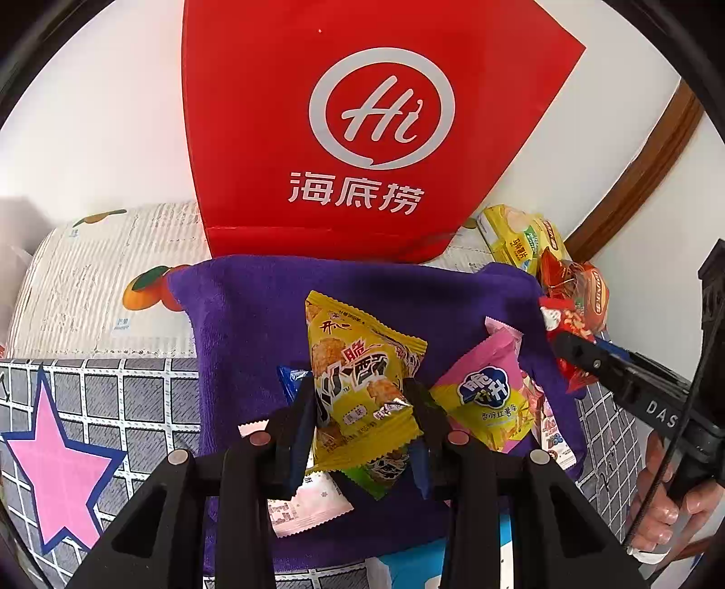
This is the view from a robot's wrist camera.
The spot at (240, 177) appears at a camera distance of 0.152 metres.
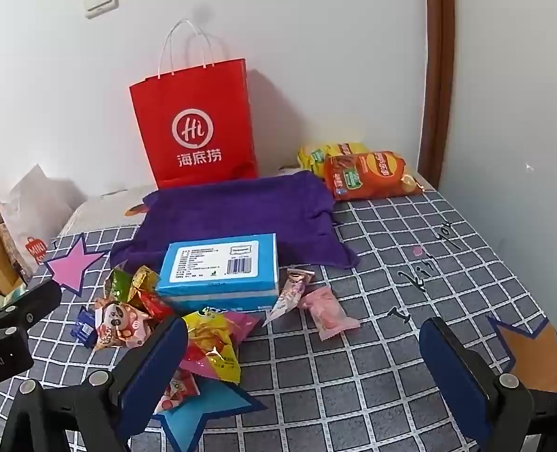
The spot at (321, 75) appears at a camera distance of 0.608 metres.
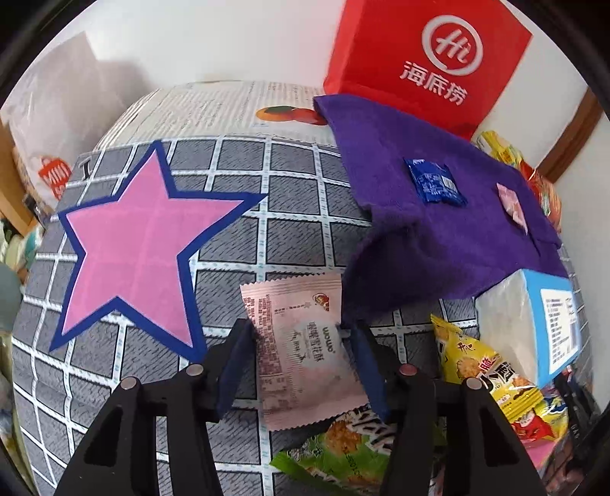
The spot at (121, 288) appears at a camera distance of 0.114 metres.
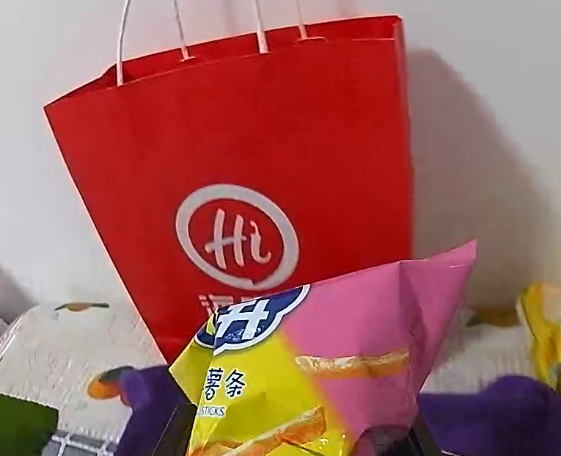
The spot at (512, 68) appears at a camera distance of 0.308 metres.
